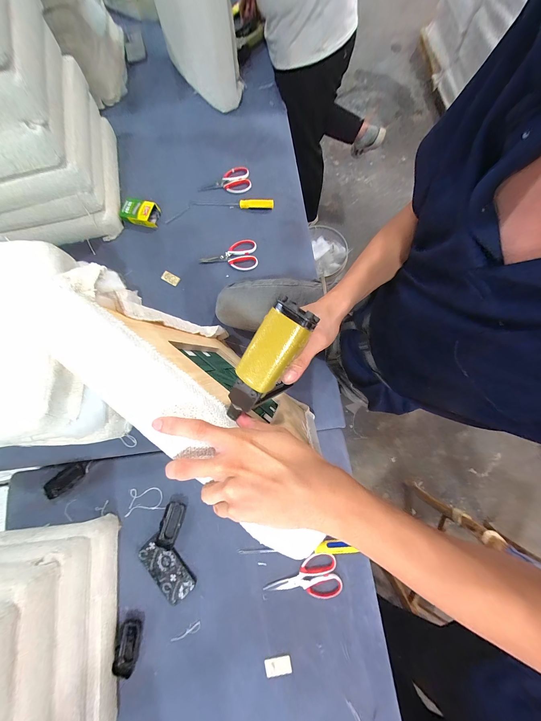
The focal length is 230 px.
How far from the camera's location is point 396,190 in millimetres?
1632

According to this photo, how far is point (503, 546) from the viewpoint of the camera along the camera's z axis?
2.355ft

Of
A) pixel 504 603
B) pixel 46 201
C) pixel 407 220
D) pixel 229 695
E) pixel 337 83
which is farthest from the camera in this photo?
pixel 337 83

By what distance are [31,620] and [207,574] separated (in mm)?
342

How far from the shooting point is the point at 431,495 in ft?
4.245

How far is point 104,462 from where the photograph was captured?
687mm

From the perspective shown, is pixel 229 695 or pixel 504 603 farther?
pixel 229 695

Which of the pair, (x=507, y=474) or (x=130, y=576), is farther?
(x=507, y=474)

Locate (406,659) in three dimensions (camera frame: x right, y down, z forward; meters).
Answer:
(0.403, 0.887, 0.690)

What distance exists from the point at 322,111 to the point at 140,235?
975 mm

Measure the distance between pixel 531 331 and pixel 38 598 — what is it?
84.0cm

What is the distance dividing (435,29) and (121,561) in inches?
125.91

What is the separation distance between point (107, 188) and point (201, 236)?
466 millimetres

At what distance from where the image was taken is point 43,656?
44.3 cm

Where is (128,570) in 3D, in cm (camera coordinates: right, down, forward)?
(-38.1, 56.3, 62.4)

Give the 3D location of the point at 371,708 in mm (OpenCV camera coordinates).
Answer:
(247, 849, 568)

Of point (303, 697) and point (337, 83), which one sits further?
point (337, 83)

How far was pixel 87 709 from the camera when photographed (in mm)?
503

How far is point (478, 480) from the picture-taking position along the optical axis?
1.288m

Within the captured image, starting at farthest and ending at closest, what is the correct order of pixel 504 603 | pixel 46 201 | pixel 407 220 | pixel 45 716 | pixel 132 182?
pixel 132 182 → pixel 46 201 → pixel 45 716 → pixel 407 220 → pixel 504 603

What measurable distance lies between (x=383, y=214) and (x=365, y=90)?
3.807 feet

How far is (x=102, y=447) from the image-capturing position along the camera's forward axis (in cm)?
65.8

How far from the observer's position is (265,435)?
0.770 feet
